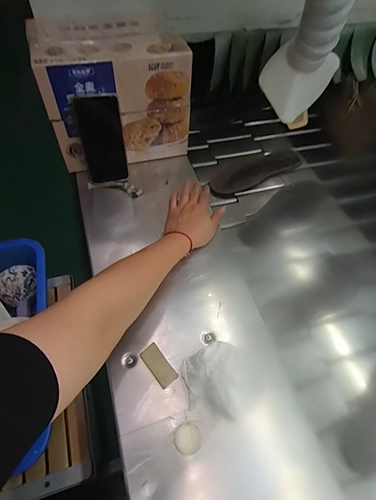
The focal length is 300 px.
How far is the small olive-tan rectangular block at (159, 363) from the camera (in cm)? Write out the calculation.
Endpoints: (145, 348), (172, 383)
Actual size ≈ 6.3 cm
Size in the image = sqrt((172 - 145)^2 + (383 - 348)^2) = 44 px
Distance = focal length * actual size / size in the image = 300 * 6.3 / 44 = 43.0 cm
